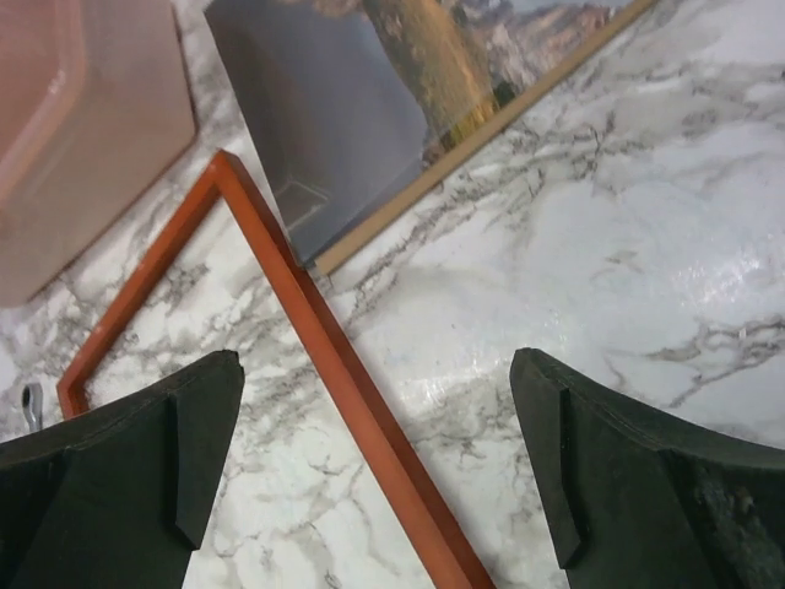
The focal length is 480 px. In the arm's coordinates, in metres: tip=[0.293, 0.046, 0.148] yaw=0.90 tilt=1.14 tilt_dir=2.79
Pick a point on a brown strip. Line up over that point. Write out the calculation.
Brown strip: at (448, 557)
Going straight down, the gripper lands at: (525, 367)
Offset right in the image ≈ -0.041 m
Offset up in the image ≈ -0.099 m
Image right, in the arm's axes = (cos(yaw), sin(yaw)) = (cos(0.90), sin(0.90)) = (0.622, 0.783)
Image up, in the arm's axes = (-sin(yaw), cos(yaw)) = (-0.783, 0.622)
Move = offset right × image right + offset up × image up = -0.041 × (0.622, 0.783) + (-0.099) × (-0.783, 0.622) = (0.052, -0.094) m
New position = tip + move = (0.293, 0.046) + (0.052, -0.094) = (0.345, -0.048) m
Length of the move = √(0.052² + (-0.094)²) = 0.107 m
Lined up before moving (within 0.02 m)? 0.107 ≥ 0.02, so no
